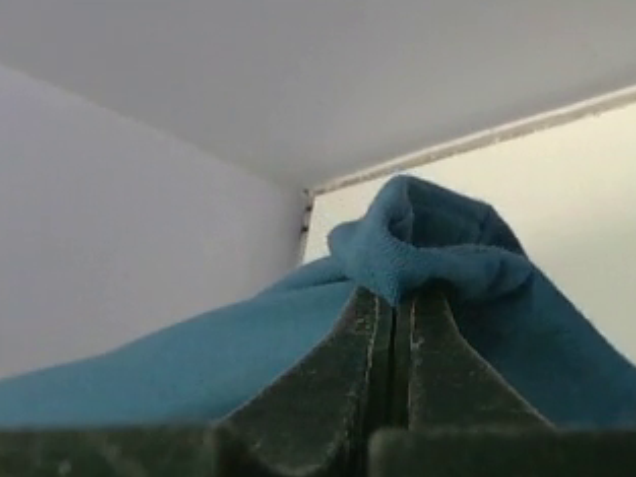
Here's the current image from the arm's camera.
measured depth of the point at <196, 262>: 1005 millimetres
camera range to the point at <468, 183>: 836 millimetres
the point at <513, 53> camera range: 699 millimetres
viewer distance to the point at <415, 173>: 909 millimetres
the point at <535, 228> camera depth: 743 millimetres
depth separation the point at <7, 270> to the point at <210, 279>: 135 millimetres
